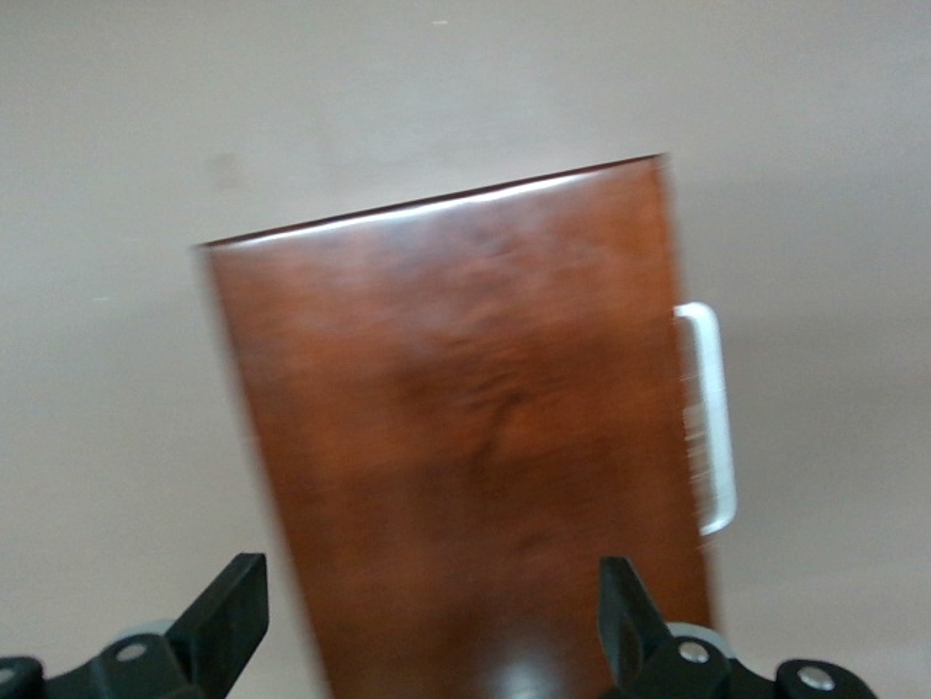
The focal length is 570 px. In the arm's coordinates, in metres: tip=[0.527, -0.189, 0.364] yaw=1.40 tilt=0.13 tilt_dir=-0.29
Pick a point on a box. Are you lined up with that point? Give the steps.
Box: at (466, 439)
Spot straight below the gripper: (455, 404)
Error right in the picture: about 0.006 m
Error up in the picture: about -0.020 m
Picture right, in the arm's axes = (cos(yaw), sin(yaw)) = (cos(1.40), sin(1.40)) = (0.170, 0.985)
Picture up, in the arm's axes = (-sin(yaw), cos(yaw)) = (-0.985, 0.170)
Move = error right * picture right + error up * picture up = 0.006 * (0.170, 0.985) + (-0.020) * (-0.985, 0.170) = (0.021, 0.003) m
Goal = tip + move = (0.527, -0.189) + (0.021, 0.003) = (0.548, -0.186) m
Distance to move = sqrt(0.021^2 + 0.003^2) = 0.021 m
Lined up (within 0.02 m)? 0.021 >= 0.02, so no
